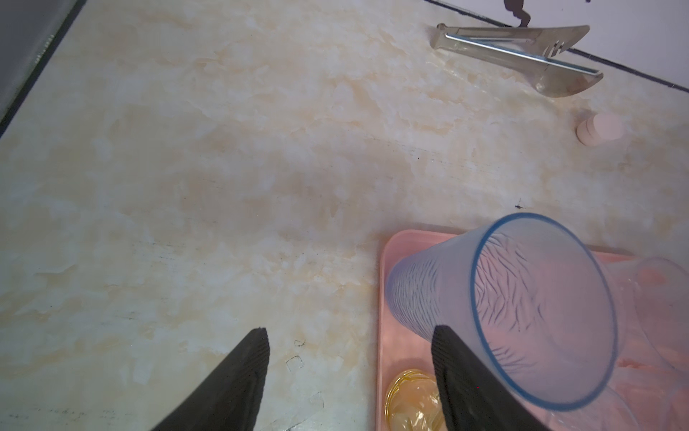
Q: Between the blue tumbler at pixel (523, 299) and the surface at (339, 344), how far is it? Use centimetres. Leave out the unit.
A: 15.2
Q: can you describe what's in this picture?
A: two dark gripper fingers reach over a marbled surface toward a pink tray holding a bluish translucent cup, some clear cups and a shiny gold item, with a metal object near the far edge.
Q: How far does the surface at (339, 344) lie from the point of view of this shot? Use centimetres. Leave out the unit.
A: 22.1
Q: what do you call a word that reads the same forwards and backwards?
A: it's called a palindrome.
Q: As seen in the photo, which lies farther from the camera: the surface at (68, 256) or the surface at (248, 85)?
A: surface at (248, 85)
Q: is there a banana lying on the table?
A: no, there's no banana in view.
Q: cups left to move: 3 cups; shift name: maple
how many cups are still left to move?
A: 3 cups
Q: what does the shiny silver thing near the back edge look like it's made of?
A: metal, by the look of it
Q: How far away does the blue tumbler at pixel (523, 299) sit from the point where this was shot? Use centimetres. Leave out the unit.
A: 16.6
